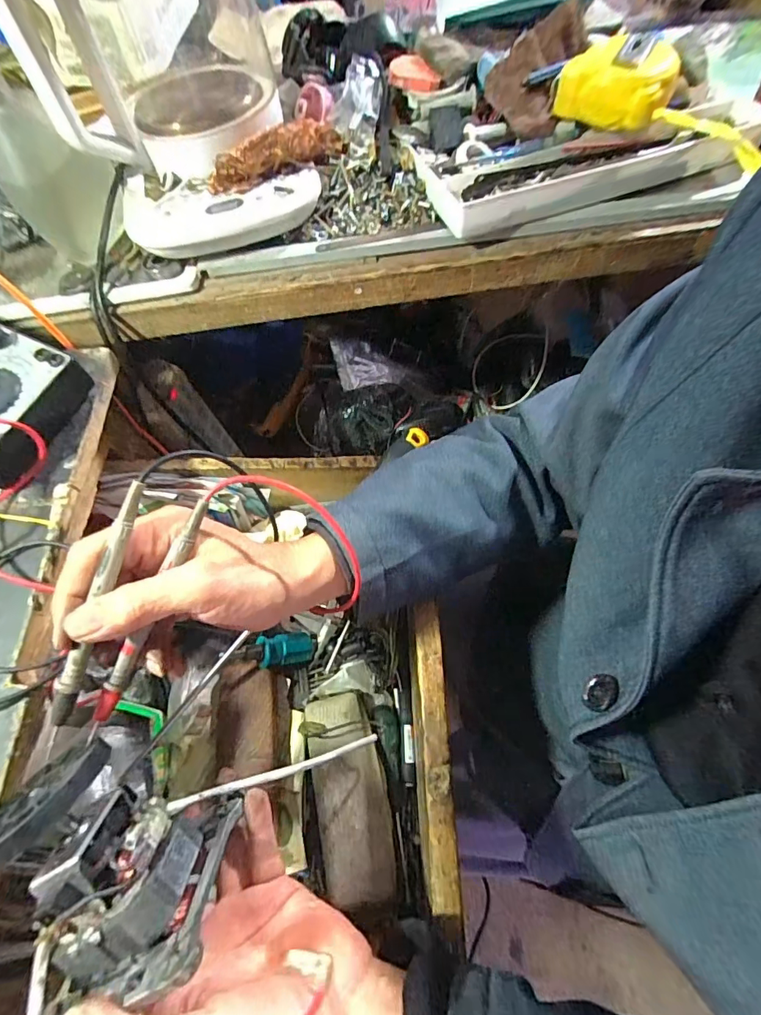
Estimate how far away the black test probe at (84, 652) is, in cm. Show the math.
Edge pixels: (138, 479), (48, 750)
True span ≈ 14.6 cm
Span in the image = √((138 - 48)² + (750 - 479)²) = 286 px
Focal length ≈ 470 px
Distance = focal length × true span / span in the image = 470 × 14.6 / 286 = 24.0 cm
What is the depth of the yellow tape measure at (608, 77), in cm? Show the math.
Edge pixels: (554, 85), (677, 85)
True span ≈ 9.8 cm
Span in the image = 677 - 554 = 123 px
Distance = focal length × true span / span in the image = 470 × 9.8 / 123 = 37.4 cm
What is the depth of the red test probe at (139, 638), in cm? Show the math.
Edge pixels: (204, 497), (96, 728)
True span ≈ 13.9 cm
Span in the image = √((204 - 96)² + (728 - 497)²) = 255 px
Distance = focal length × true span / span in the image = 470 × 13.9 / 255 = 25.6 cm
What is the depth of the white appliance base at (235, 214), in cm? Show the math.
Edge pixels: (122, 219), (314, 209)
True span ≈ 16.2 cm
Span in the image = √((314 - 122)² + (219 - 209)²) = 192 px
Distance = focal length × true span / span in the image = 470 × 16.2 / 192 = 39.7 cm
